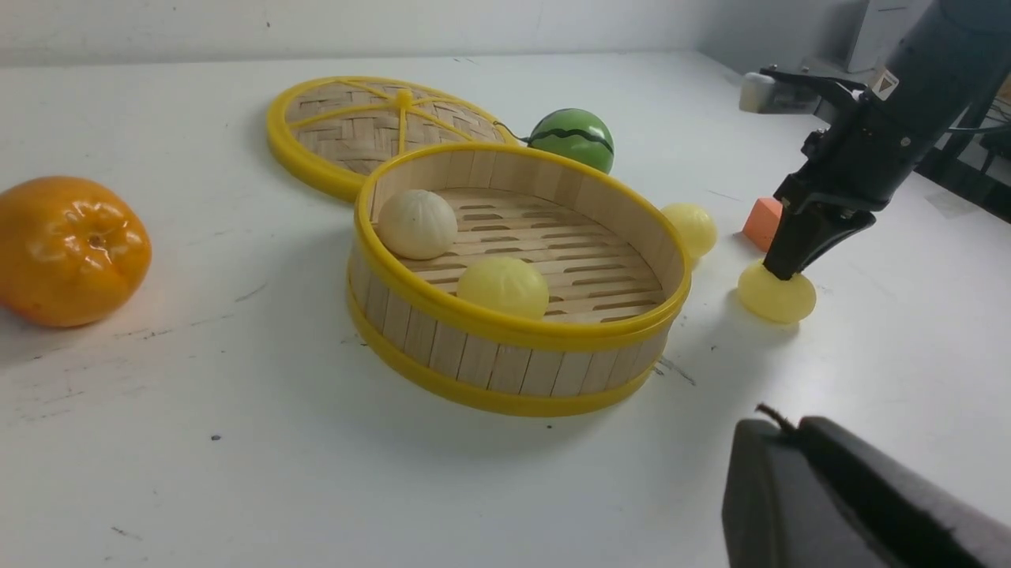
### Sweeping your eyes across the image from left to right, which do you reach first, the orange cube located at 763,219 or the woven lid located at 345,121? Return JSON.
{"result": "the woven lid"}

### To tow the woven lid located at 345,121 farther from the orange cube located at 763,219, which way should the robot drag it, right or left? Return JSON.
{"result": "left"}

